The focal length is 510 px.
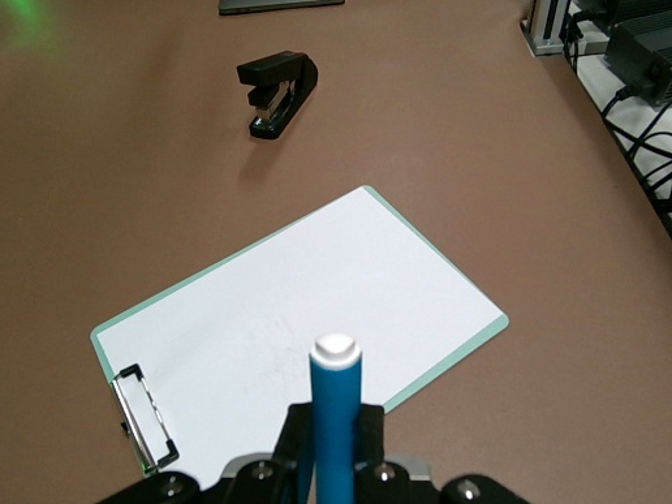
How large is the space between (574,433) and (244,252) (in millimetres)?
337

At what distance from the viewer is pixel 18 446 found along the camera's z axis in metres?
0.412

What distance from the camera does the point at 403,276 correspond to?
1.541 ft

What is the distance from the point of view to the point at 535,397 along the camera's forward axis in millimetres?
384

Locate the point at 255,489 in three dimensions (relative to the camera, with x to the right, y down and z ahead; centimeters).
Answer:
(-1.8, 5.3, 11.3)

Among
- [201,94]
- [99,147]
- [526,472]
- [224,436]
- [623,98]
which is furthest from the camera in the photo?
[201,94]

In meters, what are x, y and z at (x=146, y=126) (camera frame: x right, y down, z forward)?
(-0.245, -0.163, 0.672)

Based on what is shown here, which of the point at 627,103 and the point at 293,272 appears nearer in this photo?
the point at 293,272

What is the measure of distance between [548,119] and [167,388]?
51.4 cm

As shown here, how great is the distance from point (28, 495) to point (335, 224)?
33.8 centimetres

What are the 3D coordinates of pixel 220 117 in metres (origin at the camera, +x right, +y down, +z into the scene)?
(-0.149, -0.175, 0.668)

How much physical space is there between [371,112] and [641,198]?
0.329 m

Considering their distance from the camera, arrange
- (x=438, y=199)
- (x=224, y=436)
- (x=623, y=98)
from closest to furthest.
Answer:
(x=224, y=436) → (x=438, y=199) → (x=623, y=98)

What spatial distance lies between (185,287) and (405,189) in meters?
0.248

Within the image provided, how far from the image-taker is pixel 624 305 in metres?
0.425

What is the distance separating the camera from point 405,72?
69.2cm

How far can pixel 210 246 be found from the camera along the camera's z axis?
524 mm

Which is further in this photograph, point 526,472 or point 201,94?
point 201,94

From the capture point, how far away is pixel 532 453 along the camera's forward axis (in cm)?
35.7

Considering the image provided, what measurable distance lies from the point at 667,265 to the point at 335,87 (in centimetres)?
45.5

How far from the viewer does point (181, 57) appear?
779 millimetres

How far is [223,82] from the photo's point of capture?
0.721 metres

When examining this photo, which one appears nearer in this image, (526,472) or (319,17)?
(526,472)
